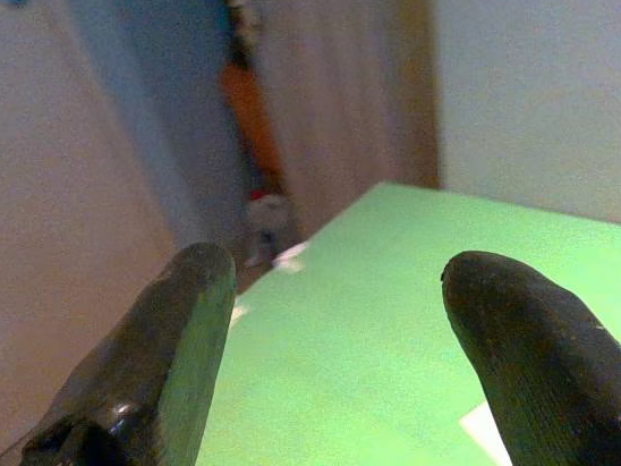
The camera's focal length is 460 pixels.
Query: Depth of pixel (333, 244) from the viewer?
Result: About 59.7 centimetres.
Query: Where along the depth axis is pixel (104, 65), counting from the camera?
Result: About 95.7 centimetres.
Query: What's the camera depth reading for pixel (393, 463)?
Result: About 34.7 centimetres.
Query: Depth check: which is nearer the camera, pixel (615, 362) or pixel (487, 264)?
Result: Pixel (615, 362).
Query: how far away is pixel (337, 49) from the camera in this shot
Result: About 79.3 centimetres.
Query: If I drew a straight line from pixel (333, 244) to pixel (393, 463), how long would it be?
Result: About 29.8 centimetres.
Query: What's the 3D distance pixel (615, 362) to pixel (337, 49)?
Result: About 80.5 centimetres.
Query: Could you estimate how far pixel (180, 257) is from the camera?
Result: About 9.5 centimetres.
